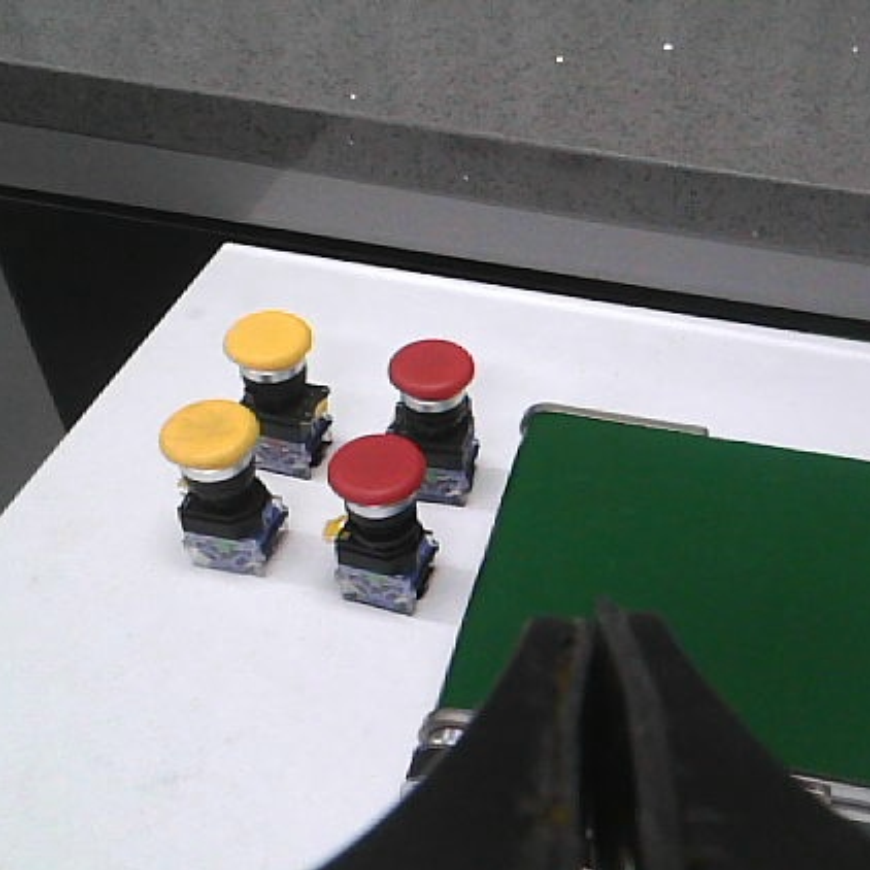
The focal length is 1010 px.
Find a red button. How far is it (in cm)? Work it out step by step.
Pixel: (431, 370)
Endpoints: (390, 371), (473, 371)
Size in the image = 473 - 390 = 83 px
Physical size: about 3.6 cm
Distance = focal length * physical size / size in the image = 1010 * 3.6 / 83 = 43.8 cm
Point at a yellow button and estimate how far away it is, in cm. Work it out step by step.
Pixel: (211, 433)
Endpoints: (161, 435), (258, 435)
Size in the image = 258 - 161 = 97 px
Physical size: about 3.7 cm
Distance = focal length * physical size / size in the image = 1010 * 3.7 / 97 = 38.5 cm
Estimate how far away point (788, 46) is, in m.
0.676
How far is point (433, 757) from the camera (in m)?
0.318
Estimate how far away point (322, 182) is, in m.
0.605
